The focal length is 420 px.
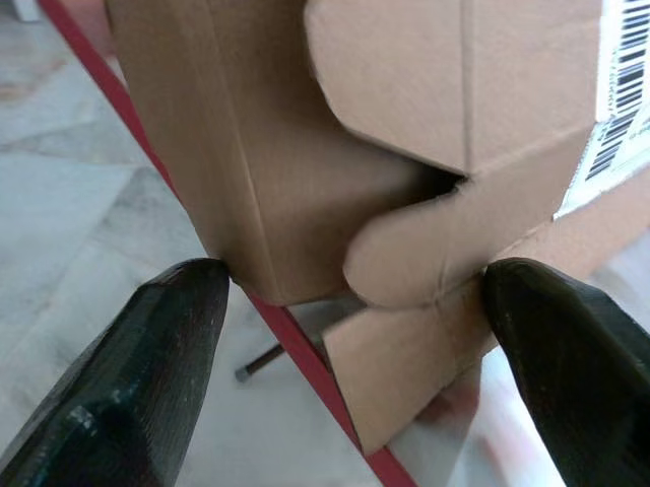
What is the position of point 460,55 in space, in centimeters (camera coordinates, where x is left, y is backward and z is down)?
(-2.1, -6.4, -3.0)

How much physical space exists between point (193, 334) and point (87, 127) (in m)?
0.959

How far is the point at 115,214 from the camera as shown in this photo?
2.707 ft

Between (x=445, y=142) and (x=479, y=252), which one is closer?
(x=445, y=142)

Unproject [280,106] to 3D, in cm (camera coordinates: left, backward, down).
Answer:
(0.8, -6.5, -2.2)

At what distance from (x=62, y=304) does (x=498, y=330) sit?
0.867 m

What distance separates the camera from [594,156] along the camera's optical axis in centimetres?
9.8

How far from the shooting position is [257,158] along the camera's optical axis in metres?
0.070

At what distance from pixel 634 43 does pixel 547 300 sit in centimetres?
6.1

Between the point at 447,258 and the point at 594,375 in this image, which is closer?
the point at 594,375

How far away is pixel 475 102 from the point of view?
6.9cm

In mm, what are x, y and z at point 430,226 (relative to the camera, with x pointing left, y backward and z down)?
(-18, -73, -3)

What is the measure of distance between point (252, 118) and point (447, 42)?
3.3 centimetres

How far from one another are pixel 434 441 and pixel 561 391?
42mm

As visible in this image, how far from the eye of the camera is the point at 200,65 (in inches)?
2.45

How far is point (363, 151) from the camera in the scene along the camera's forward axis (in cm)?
7.3

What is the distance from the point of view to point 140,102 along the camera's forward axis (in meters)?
0.092

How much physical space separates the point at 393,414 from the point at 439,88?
0.071m

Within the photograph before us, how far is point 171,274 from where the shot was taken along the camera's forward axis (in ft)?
0.271

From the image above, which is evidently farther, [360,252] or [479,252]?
[479,252]

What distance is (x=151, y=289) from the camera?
0.074 meters
